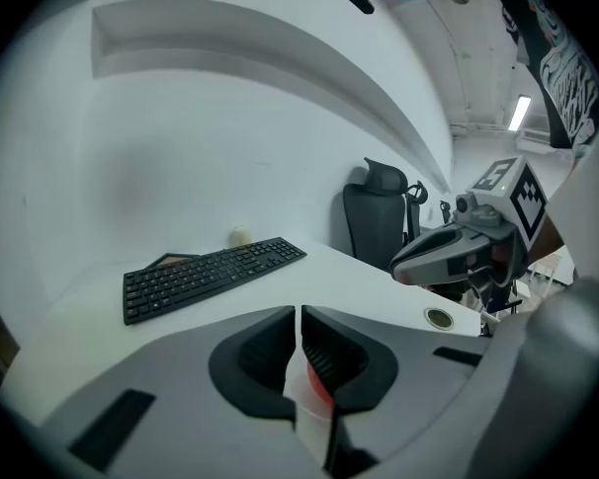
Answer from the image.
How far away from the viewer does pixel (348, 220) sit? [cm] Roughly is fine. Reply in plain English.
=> Pixel (348, 220) appears at a camera distance of 67 centimeters.
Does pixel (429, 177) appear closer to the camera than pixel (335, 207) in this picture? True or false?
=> false
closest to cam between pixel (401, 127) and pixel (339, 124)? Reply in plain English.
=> Of the two, pixel (401, 127) and pixel (339, 124), the one nearest the camera is pixel (339, 124).
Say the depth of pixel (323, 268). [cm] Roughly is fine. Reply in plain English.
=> The range from the camera to pixel (323, 268) is 41 centimeters.
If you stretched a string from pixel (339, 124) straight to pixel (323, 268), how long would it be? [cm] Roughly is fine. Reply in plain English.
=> The distance separating pixel (339, 124) and pixel (323, 268) is roughly 66 centimeters.
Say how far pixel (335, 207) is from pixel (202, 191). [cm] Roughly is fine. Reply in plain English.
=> Pixel (335, 207) and pixel (202, 191) are 57 centimeters apart.
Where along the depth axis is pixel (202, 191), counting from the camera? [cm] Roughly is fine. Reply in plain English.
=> Seen from the camera, pixel (202, 191) lies at a depth of 39 centimeters.
